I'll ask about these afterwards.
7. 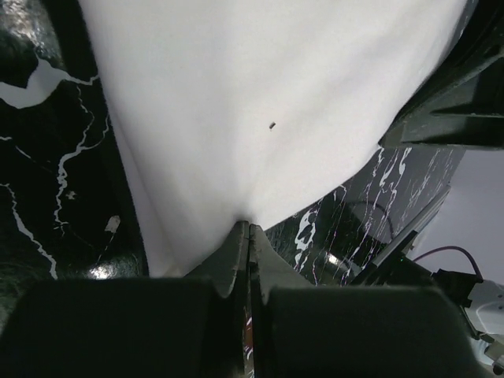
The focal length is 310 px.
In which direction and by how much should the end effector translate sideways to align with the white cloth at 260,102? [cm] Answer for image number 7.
0.5 cm to the right
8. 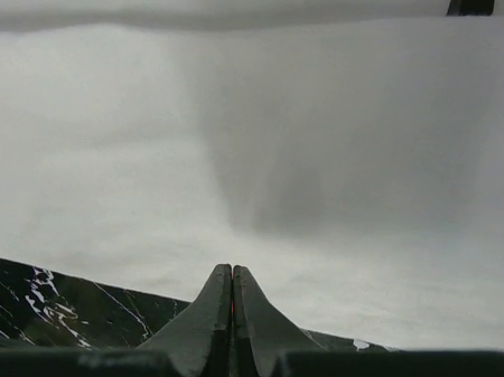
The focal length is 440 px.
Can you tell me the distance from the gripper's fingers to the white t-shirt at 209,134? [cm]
4.7 cm
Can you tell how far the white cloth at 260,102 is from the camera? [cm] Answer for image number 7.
11.9 cm
